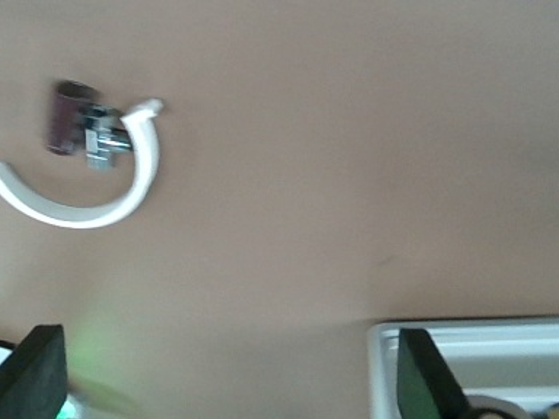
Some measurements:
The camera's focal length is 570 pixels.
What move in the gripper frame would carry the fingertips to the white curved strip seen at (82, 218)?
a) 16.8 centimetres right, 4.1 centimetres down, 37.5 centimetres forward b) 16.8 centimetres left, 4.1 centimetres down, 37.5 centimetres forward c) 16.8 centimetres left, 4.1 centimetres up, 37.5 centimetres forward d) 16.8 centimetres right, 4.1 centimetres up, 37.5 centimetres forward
b
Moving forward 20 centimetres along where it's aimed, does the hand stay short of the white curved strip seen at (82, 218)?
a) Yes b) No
a
